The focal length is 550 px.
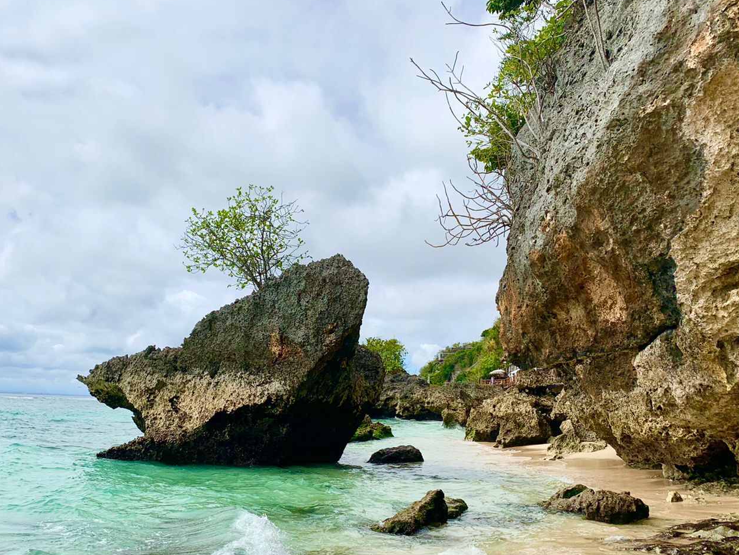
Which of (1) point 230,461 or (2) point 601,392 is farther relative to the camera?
(1) point 230,461

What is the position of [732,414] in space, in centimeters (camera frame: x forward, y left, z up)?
(601, -376, -144)

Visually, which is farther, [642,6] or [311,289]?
[311,289]

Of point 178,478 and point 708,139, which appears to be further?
point 178,478

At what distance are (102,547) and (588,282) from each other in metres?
7.40

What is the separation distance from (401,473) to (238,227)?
11549 mm

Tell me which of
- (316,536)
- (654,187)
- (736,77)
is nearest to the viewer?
(736,77)

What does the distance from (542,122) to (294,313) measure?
7.86 meters

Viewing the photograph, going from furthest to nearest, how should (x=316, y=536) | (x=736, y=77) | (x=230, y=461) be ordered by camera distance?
(x=230, y=461), (x=316, y=536), (x=736, y=77)

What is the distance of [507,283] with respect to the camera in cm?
1059

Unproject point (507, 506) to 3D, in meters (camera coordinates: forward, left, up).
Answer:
(9.40, -2.32, -3.86)

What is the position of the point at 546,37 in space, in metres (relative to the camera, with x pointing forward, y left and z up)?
(11.70, -3.55, 4.82)

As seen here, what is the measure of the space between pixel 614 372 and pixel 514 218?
3214mm

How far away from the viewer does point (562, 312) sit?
27.9 feet

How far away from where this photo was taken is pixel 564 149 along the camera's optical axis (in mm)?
7634

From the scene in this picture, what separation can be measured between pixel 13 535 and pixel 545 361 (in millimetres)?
8660

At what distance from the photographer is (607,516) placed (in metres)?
7.75

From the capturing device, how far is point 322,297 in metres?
14.7

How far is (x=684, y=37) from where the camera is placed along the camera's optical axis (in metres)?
5.69

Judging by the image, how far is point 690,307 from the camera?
5555mm

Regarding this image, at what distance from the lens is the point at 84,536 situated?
7.49 metres

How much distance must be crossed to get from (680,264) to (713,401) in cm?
152

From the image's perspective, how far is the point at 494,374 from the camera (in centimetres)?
4877
